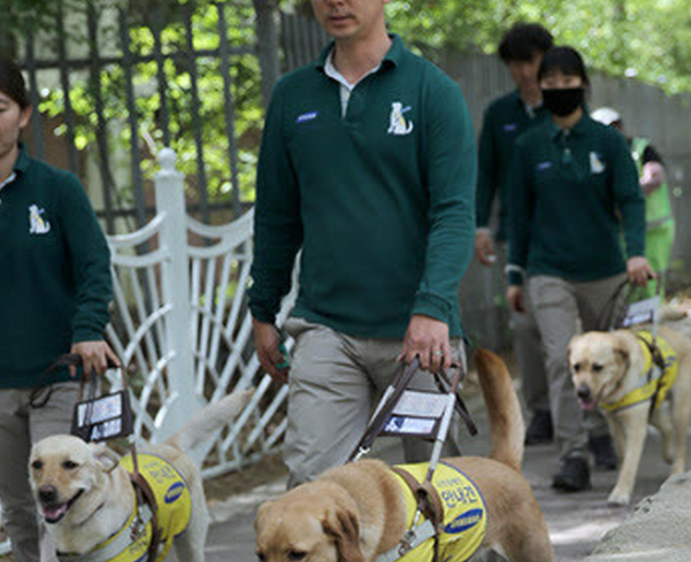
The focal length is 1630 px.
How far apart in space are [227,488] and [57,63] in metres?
3.14

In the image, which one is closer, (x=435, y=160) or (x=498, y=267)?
(x=435, y=160)

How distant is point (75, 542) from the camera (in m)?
5.37

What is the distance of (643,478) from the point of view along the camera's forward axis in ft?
29.4

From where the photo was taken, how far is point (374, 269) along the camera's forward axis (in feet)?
16.2

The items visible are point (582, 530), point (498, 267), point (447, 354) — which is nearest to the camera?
point (447, 354)

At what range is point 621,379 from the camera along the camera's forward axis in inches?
319

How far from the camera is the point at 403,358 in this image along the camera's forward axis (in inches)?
183

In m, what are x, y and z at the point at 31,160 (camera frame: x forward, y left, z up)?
(5.82, 1.11, 0.42)

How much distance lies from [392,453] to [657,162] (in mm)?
2468

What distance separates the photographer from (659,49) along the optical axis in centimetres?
2594

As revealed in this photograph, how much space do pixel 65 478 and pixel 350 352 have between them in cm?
103

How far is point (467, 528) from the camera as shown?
4.61 meters

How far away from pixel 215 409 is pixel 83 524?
1031 millimetres

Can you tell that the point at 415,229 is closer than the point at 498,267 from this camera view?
Yes

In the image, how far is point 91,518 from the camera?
17.6 ft

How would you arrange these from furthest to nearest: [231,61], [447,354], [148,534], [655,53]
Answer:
[655,53] → [231,61] → [148,534] → [447,354]

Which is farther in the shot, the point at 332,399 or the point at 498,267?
the point at 498,267

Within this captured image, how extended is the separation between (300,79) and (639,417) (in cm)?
375

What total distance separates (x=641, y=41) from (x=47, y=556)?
66.2ft

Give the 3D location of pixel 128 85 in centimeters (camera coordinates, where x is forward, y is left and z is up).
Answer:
(1045, 137, 123)

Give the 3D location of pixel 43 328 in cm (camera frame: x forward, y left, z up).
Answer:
(576, 106, -17)

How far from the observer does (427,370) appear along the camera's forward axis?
15.7 ft
